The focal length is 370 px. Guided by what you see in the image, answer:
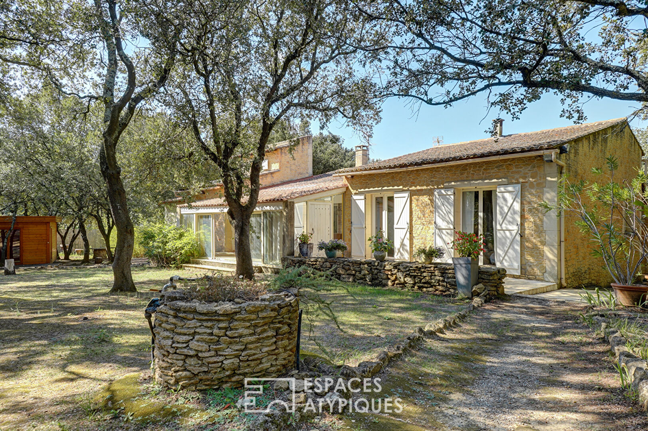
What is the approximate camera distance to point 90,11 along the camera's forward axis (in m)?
7.52

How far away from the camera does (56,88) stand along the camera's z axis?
28.6ft

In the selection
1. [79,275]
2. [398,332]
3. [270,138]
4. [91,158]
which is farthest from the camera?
[91,158]

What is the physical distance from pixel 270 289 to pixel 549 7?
239 inches

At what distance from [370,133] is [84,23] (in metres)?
6.84

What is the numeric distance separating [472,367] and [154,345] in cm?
383

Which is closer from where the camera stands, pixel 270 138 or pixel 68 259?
pixel 270 138

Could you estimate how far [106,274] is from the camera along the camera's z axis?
13766 mm

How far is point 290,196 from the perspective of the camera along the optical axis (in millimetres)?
12609

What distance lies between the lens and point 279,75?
9.11m

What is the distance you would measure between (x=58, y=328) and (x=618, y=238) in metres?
10.5

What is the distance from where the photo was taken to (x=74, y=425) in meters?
3.14

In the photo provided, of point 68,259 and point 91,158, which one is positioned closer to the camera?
point 91,158

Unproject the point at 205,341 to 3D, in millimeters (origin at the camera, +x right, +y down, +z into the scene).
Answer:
(-1148, 1217, 3539)

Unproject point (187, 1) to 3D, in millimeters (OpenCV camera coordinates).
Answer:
(-2832, -4418, 7562)

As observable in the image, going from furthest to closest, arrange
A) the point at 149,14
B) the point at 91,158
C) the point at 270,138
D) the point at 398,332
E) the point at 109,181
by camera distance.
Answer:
the point at 91,158 > the point at 270,138 > the point at 109,181 > the point at 149,14 > the point at 398,332

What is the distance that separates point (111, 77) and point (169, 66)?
1.77 m

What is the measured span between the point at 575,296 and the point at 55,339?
1007 cm

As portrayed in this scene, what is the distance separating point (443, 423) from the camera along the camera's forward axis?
10.3 feet

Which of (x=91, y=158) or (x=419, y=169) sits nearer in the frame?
(x=419, y=169)

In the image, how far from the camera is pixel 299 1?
7.18 m

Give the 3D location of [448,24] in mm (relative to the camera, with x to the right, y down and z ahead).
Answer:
(2092, -3202, 6121)

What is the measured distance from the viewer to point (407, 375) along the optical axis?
164 inches
